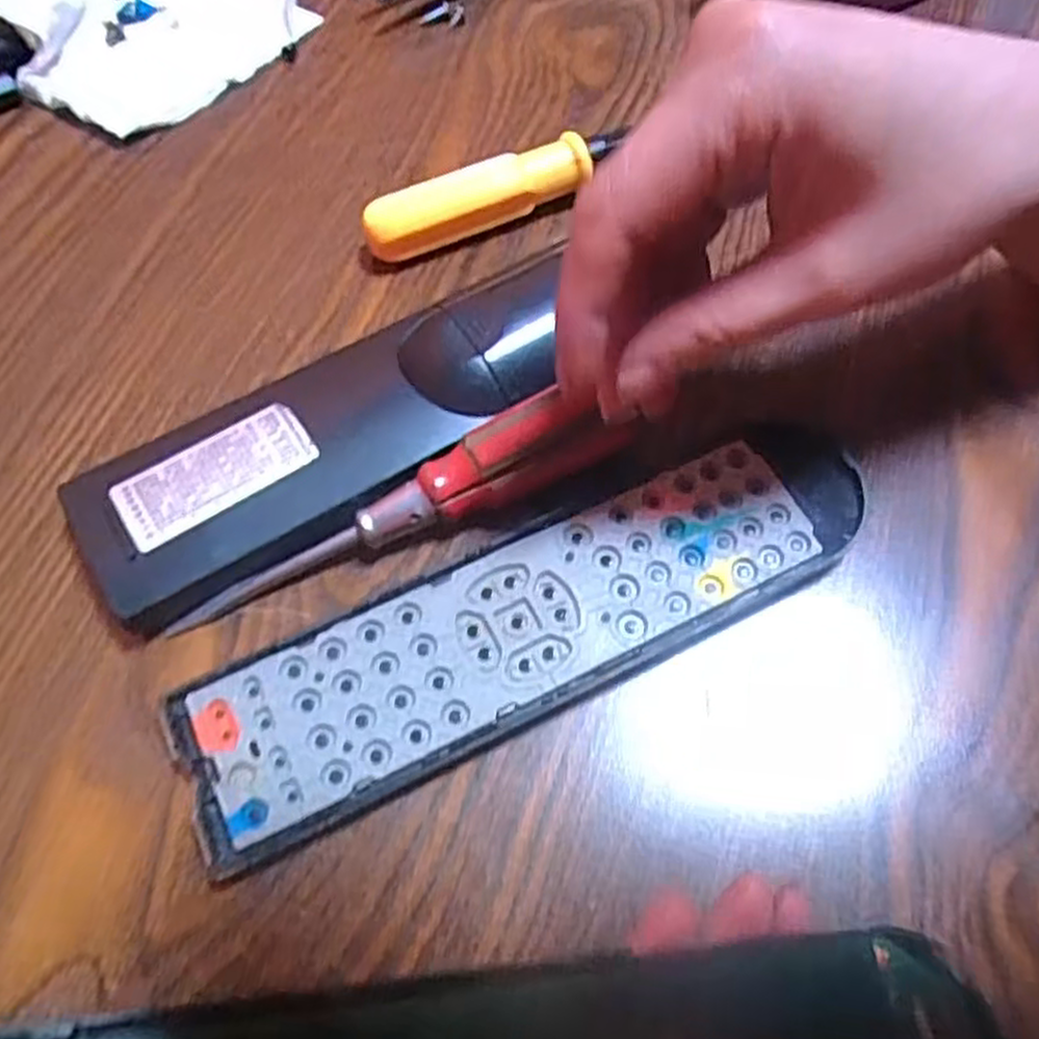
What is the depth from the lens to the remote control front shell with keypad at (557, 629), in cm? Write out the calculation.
Edge pixels: (195, 792), (853, 466)
Actual size parallel to the image plane ≈ 20.1 cm
Apparent size = √((853 - 195)² + (792 - 466)²) = 734 px
Focal length ≈ 820 px
Depth = focal length · actual size / apparent size = 820 · 20.1 / 734 = 22.5 cm
